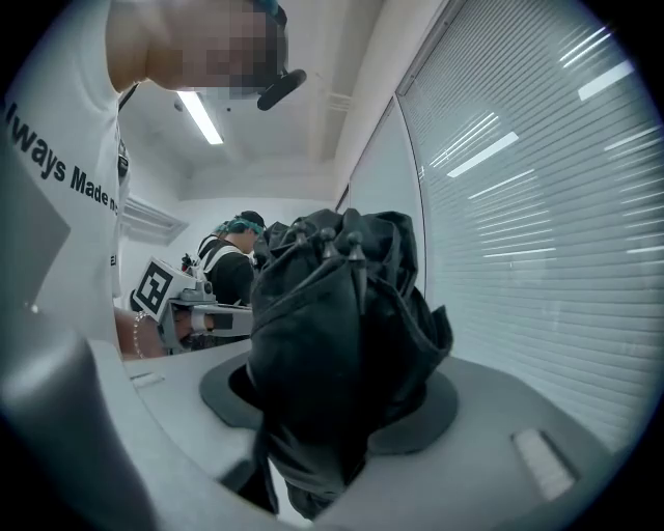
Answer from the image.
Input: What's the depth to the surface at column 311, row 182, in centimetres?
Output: 281.4
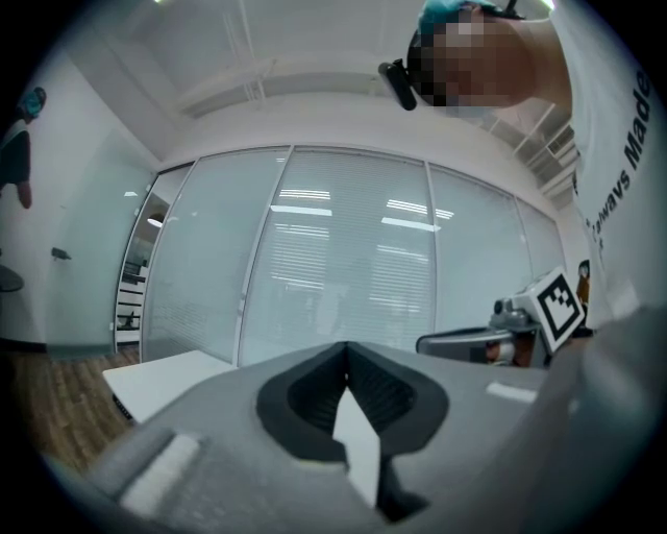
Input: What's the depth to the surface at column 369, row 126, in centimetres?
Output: 119.4
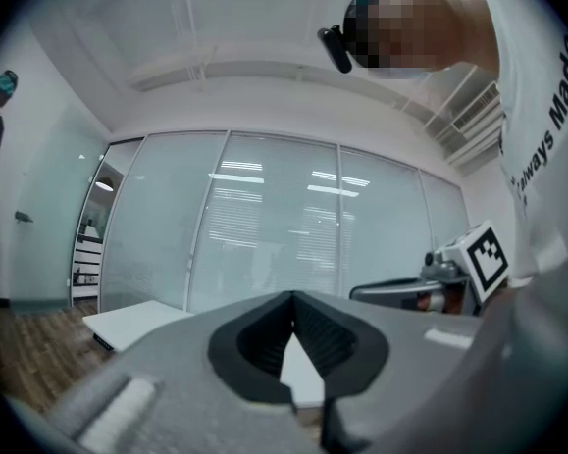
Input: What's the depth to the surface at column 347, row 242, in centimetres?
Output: 114.9
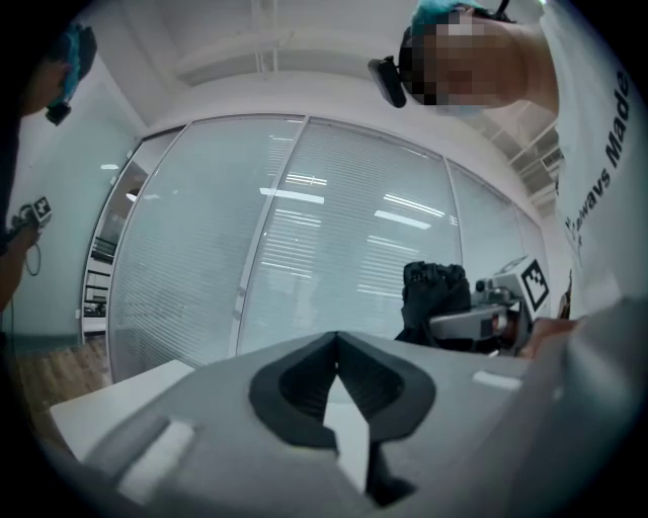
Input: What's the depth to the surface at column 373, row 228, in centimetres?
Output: 69.7
